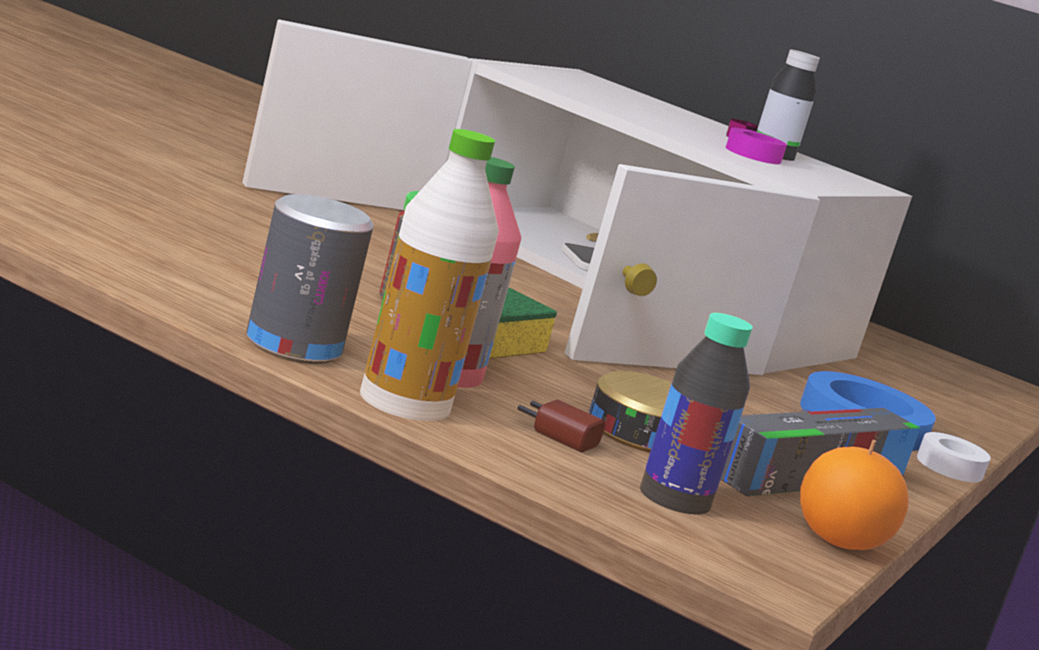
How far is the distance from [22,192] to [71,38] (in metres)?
0.778

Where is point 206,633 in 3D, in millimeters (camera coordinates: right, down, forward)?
(-437, 430, 2223)

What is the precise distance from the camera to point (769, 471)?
1.158 metres

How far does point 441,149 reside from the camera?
5.506ft

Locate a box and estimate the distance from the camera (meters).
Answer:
(803, 439), 1.170 meters

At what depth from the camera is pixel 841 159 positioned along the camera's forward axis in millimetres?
1769

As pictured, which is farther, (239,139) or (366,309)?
(239,139)

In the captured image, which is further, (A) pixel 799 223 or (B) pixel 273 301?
(A) pixel 799 223

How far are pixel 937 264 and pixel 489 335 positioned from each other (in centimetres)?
71.0

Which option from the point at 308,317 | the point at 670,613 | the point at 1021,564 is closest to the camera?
the point at 308,317

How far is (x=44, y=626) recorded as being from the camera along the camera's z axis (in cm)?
213.2

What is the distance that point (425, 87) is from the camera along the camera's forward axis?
164.4 centimetres

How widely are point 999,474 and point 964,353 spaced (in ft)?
1.102

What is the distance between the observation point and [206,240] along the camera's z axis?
1.405m

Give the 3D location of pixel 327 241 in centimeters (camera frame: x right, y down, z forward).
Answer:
(-13.8, -6.0, 114.2)

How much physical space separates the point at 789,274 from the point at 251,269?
1.556 ft

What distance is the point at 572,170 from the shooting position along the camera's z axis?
71.67 inches

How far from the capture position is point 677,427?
1080mm
